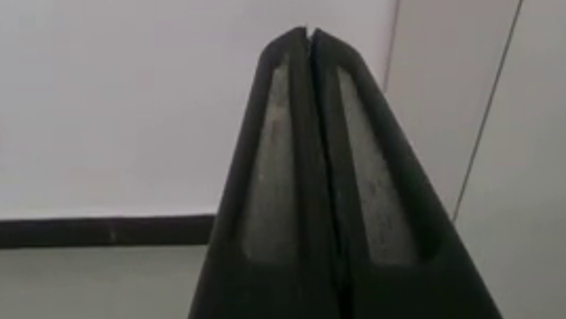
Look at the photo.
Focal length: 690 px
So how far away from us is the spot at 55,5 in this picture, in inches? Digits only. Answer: 28.3
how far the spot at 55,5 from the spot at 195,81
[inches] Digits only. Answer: 7.2
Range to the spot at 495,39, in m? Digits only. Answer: 0.490
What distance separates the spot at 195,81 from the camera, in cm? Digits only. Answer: 81.1
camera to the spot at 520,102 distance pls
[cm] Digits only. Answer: 51.7
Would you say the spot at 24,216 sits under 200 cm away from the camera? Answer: Yes
